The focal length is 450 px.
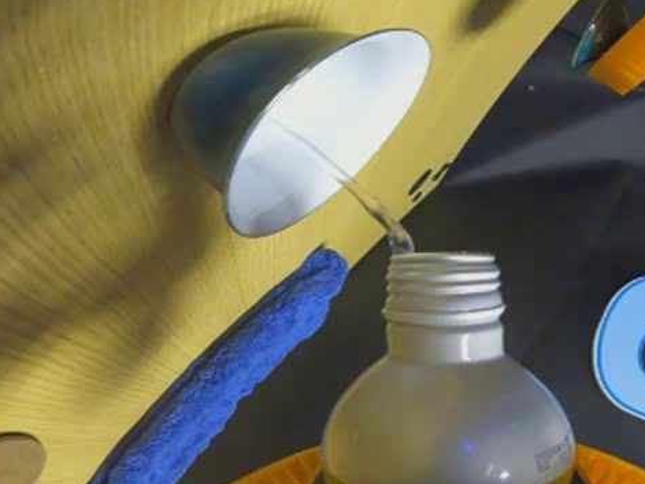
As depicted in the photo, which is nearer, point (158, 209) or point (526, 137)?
point (158, 209)

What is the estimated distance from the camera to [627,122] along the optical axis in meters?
0.489

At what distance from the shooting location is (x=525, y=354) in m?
0.543

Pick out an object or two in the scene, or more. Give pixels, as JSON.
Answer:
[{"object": "tilted water bottle", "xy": [447, 462]}]

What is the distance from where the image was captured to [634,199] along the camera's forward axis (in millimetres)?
483

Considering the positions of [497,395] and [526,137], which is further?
[526,137]

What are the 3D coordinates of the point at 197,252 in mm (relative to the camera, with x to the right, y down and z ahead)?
(-59, 5, 199)

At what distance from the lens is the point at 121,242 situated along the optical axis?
14.1 cm

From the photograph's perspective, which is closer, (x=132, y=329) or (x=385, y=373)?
(x=385, y=373)

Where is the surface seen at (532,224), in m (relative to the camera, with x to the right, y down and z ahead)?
(0.292, -0.033, 0.563)

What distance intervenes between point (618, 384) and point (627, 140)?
1.290 feet

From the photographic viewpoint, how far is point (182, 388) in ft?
0.892

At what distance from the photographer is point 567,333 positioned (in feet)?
1.694

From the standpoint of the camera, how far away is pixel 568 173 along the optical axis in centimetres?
53.6

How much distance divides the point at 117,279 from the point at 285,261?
177mm

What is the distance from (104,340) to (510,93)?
2.083 feet

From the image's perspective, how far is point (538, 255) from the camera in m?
0.553

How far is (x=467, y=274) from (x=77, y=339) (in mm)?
146
